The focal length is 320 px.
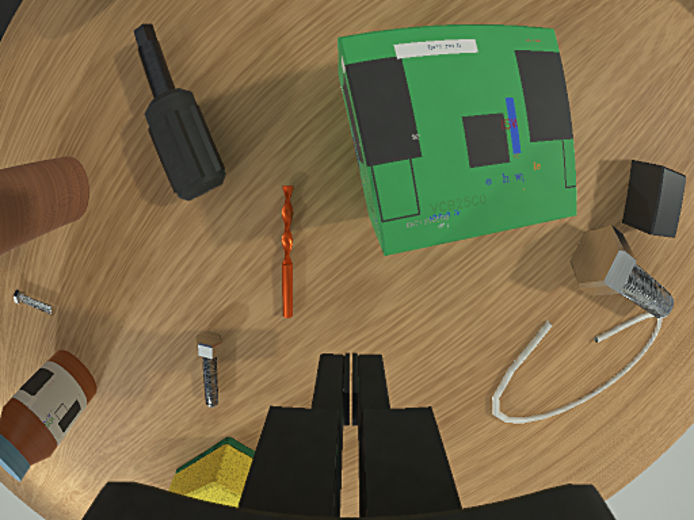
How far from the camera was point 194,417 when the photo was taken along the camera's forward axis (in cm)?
17.3

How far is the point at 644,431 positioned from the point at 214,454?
0.47m

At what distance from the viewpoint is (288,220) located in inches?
4.93

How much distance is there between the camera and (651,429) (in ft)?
0.75

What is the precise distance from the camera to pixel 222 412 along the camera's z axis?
0.557 ft

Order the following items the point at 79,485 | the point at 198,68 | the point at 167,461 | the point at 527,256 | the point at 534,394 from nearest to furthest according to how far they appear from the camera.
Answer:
the point at 198,68 → the point at 527,256 → the point at 534,394 → the point at 167,461 → the point at 79,485

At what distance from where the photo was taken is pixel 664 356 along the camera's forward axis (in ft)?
0.58

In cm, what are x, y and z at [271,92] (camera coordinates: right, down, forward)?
(-3.0, -6.6, 11.0)

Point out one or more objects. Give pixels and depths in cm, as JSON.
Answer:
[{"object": "screwdriver", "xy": [178, 126], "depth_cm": 9.4}, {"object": "bolt", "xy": [209, 352], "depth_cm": 13.8}, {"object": "box", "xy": [458, 130], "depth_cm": 7.2}, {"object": "cylinder", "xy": [39, 199], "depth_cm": 8.6}, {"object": "sponge", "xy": [216, 473], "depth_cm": 14.9}]

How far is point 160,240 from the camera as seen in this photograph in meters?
0.13

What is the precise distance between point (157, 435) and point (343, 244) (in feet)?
0.67

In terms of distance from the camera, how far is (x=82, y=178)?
113mm

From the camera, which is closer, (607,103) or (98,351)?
(607,103)

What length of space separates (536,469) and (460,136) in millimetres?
308

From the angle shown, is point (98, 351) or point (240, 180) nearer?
point (240, 180)

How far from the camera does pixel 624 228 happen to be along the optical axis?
0.13 meters

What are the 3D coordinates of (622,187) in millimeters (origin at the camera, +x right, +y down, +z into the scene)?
(152, -40, 124)

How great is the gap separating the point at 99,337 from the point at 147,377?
39mm
